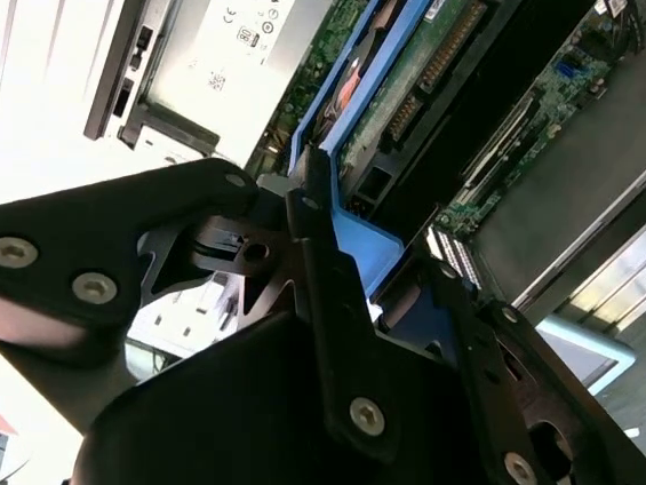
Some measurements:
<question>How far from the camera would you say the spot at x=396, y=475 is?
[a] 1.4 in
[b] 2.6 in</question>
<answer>b</answer>
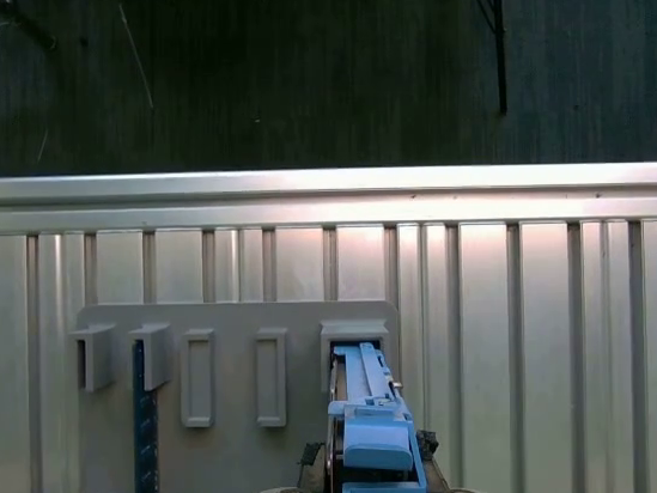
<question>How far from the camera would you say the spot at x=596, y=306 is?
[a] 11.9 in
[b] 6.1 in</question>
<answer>a</answer>
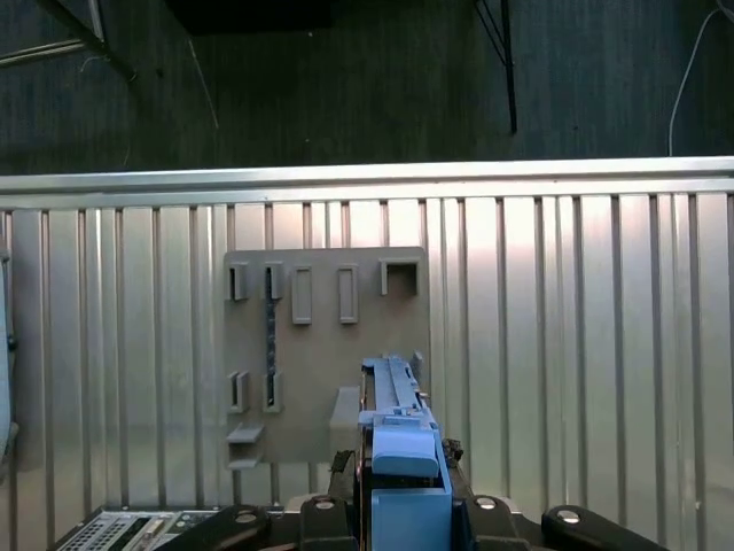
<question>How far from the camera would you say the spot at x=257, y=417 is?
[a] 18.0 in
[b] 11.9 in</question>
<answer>a</answer>
